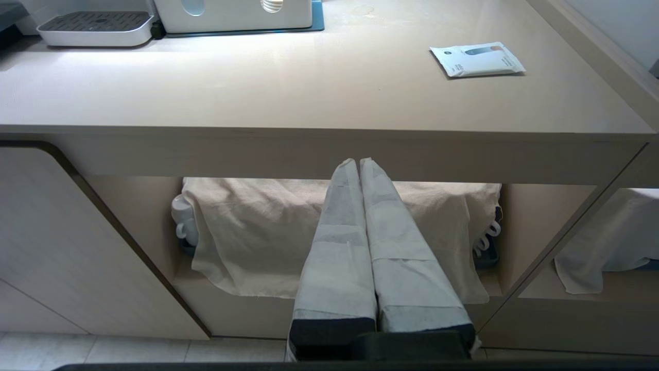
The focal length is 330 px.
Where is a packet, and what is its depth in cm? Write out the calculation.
Position in the image: (481, 60)
Endpoints: (440, 63), (514, 57)
Apparent span = sqrt((514 - 440)**2 + (63 - 57)**2) = 74 px
Actual span ~ 11.9 cm
Distance from the camera = focal length * actual span / apparent span = 330 * 11.9 / 74 = 53.1 cm
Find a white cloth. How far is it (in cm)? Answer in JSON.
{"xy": [614, 246], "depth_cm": 73.7}
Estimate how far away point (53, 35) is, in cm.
58.5
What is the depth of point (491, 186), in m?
0.729
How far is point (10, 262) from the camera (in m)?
0.754
